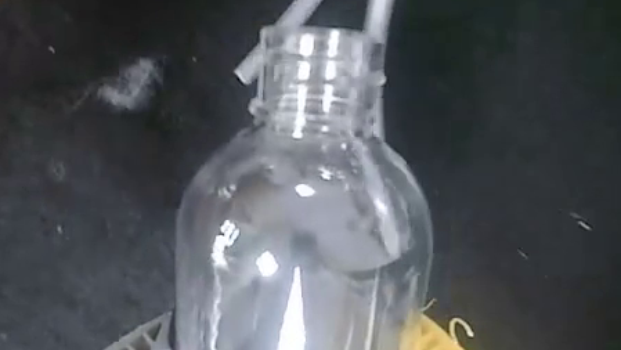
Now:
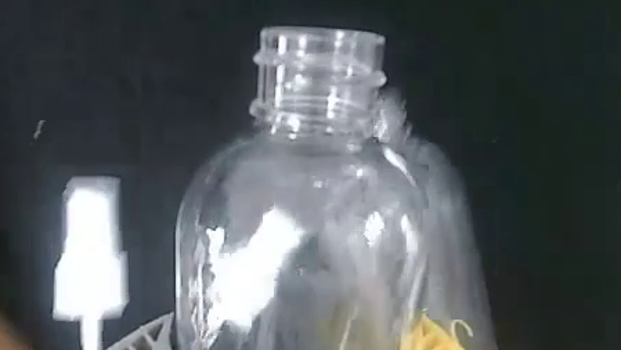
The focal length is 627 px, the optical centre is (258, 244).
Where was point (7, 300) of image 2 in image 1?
out of view
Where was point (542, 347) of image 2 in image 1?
out of view
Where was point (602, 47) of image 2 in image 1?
out of view
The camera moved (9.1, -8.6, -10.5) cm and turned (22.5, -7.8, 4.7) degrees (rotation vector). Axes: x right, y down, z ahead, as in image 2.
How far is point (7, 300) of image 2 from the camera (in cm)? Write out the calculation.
Same point in image 1: out of view, so can't triangulate
Depth ~ 24.2 cm
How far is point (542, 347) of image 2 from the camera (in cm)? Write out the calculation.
Same point in image 1: out of view, so can't triangulate
Depth ~ 21.3 cm
